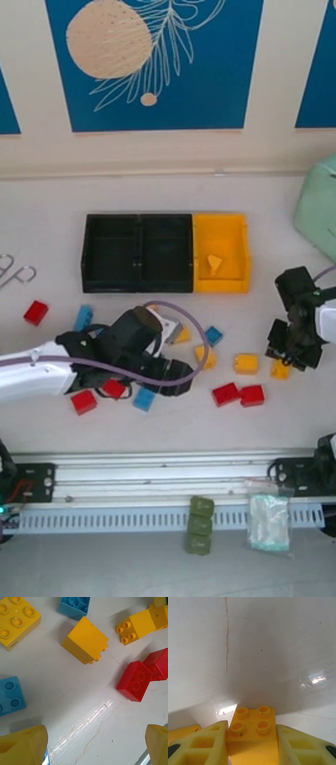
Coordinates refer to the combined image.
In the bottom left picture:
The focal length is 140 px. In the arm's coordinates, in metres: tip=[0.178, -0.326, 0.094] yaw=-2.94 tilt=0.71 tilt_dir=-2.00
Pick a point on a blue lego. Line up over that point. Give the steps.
Blue lego: at (1, 698)
Spot straight below the gripper: (66, 717)
Gap right in the picture ≈ -0.065 m
Gap up in the picture ≈ 0.023 m
Picture right, in the arm's axes = (cos(yaw), sin(yaw)) = (cos(-2.94), sin(-2.94)) = (-0.980, -0.200)
Picture up, in the arm's axes = (-sin(yaw), cos(yaw)) = (0.200, -0.980)
Move = gap right · picture right + gap up · picture up = -0.065 · (-0.980, -0.200) + 0.023 · (0.200, -0.980) = (0.068, -0.010) m
New position = tip + move = (0.178, -0.326) + (0.068, -0.010) = (0.246, -0.336) m
Length of the move = √(0.068² + (-0.010)²) = 0.069 m
Lined up before moving (within 0.02 m)? 0.069 ≥ 0.02, so no
